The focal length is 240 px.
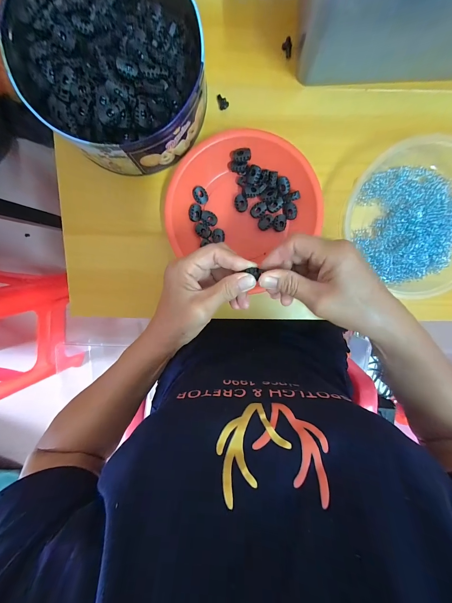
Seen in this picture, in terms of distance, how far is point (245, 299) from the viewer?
26.0 cm

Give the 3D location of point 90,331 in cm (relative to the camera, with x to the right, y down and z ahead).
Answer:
(-50.4, 11.1, 89.4)

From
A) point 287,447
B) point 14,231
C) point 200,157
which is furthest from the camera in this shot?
point 14,231

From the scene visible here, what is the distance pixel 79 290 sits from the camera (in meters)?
0.369

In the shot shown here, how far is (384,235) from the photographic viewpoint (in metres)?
0.327

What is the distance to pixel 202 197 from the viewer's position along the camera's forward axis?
1.045ft

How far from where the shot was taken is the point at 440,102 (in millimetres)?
285

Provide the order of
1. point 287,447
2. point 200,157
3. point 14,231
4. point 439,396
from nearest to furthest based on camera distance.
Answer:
point 287,447 < point 439,396 < point 200,157 < point 14,231

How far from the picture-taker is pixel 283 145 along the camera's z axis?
0.298m

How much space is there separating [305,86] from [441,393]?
39.4 cm

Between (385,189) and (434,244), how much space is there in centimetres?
9.7

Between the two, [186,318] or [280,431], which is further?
[186,318]

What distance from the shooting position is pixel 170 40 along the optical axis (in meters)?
0.268

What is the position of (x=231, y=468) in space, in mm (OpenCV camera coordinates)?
(4, 119, 171)

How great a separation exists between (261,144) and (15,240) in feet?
3.472

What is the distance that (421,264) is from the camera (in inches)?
12.76

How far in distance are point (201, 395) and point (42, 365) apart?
0.742 meters

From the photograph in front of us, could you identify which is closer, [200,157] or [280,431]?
[280,431]

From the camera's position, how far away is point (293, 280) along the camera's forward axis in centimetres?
22.7

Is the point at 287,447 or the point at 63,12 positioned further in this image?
the point at 63,12

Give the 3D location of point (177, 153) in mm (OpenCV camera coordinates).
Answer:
(-61, -186, 303)

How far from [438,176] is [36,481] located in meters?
0.565

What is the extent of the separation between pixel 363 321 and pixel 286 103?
305 millimetres
